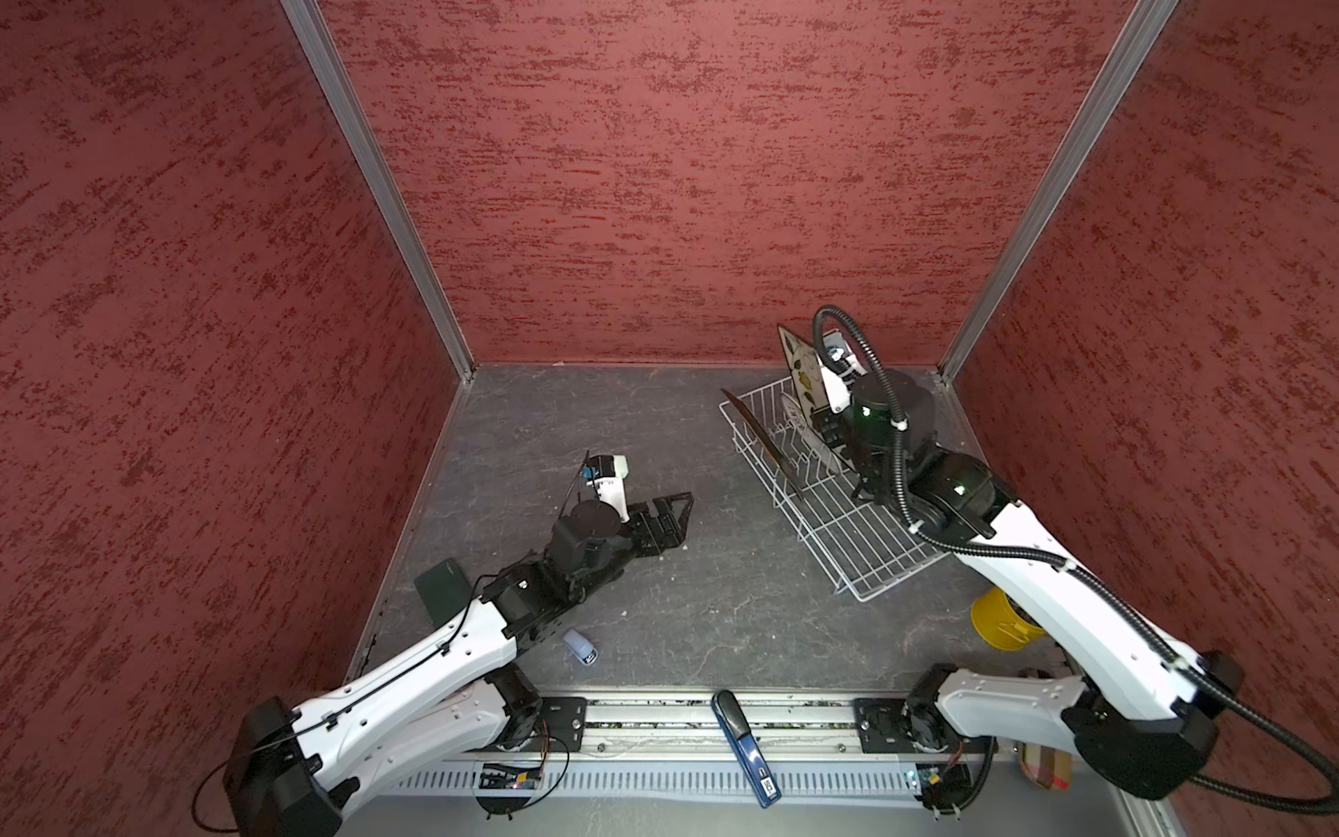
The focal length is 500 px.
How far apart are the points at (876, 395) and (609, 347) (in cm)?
86.9
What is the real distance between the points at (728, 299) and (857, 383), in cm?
68.3
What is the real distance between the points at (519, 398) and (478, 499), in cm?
26.9
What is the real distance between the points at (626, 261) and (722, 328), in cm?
28.2
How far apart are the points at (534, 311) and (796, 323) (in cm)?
60.3
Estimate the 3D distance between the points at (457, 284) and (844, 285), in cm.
84.3
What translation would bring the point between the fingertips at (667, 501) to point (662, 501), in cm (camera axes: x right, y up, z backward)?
-0.3, 1.8, 10.1
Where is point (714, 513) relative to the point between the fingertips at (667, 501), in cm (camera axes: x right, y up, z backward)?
8.3, -6.2, -23.4
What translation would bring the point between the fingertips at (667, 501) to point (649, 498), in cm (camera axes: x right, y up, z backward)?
-4.6, -3.8, -26.1
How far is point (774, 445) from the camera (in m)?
1.01
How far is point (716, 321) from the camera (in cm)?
118.0
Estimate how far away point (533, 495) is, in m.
1.02
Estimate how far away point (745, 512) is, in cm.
99.7
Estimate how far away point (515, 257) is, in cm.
104.6
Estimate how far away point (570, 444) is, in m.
1.10
